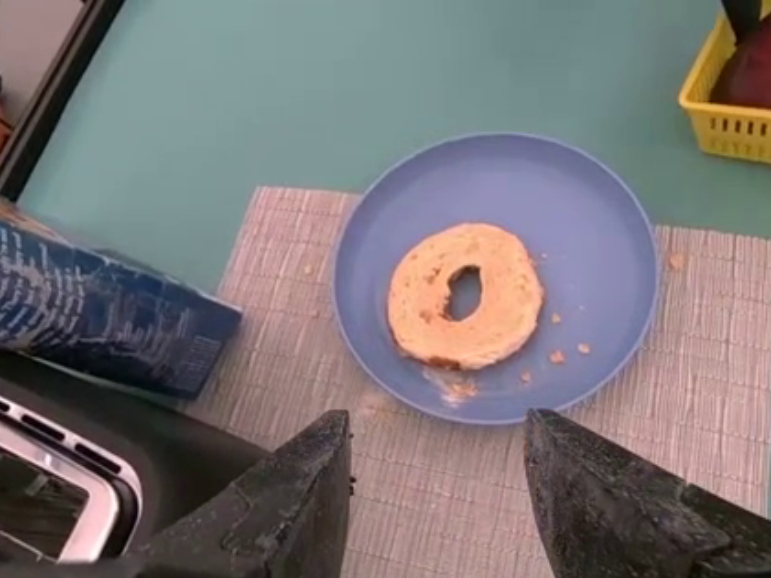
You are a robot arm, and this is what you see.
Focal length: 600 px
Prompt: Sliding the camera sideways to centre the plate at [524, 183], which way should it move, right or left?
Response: right

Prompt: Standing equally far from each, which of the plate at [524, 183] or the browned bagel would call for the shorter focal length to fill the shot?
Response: the plate

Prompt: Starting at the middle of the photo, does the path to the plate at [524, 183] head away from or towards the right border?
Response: towards

